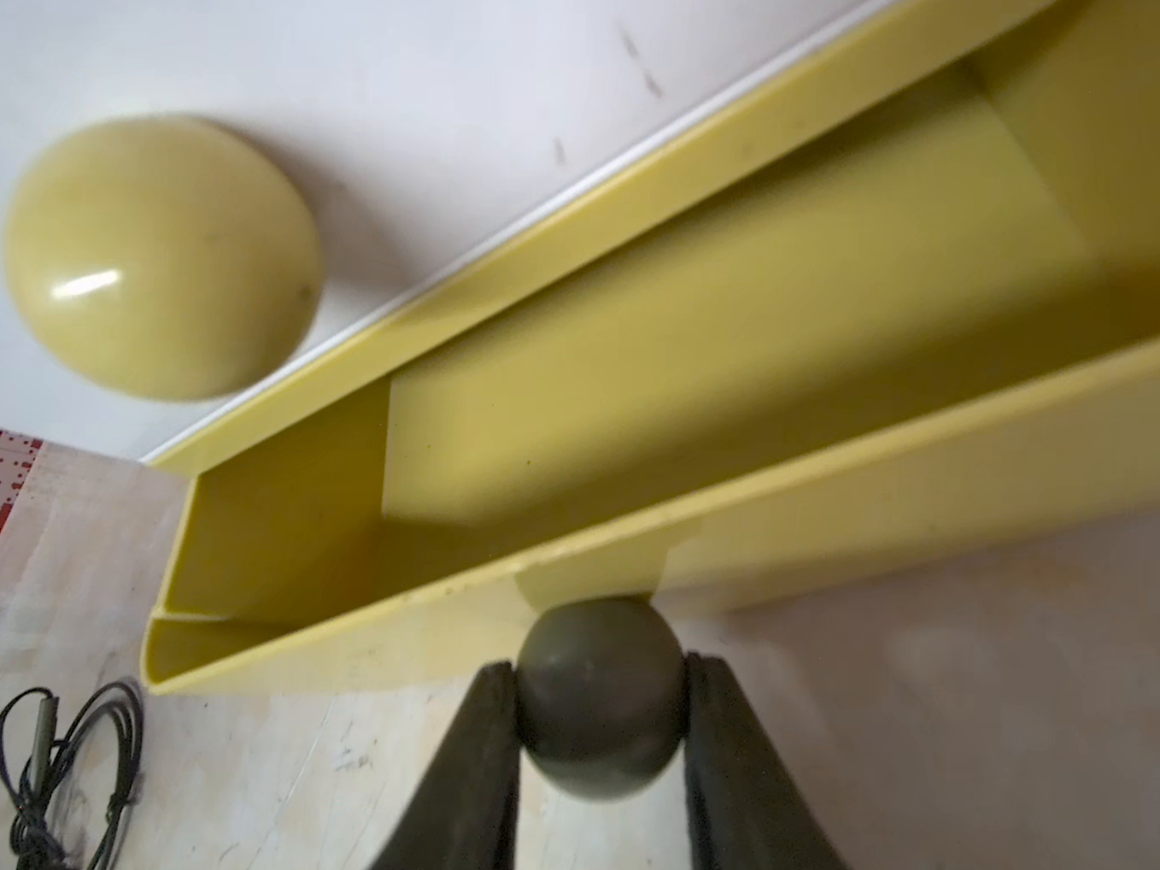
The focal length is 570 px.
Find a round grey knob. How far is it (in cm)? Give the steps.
Location: (600, 661)
Opposite edges: (520, 707), (684, 691)
Size in pixels = sqrt((684 - 520)^2 + (707 - 691)^2) = 165 px
Physical size ≈ 2.5 cm
Depth = focal length * physical size / size in pixels = 570 * 2.5 / 165 = 8.6 cm
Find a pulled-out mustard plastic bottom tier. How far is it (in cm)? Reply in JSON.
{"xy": [1032, 226], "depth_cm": 11.1}
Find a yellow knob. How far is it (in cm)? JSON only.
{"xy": [161, 233], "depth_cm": 5.7}
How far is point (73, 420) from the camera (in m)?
0.121
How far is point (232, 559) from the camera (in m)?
0.144
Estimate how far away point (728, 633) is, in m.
0.120
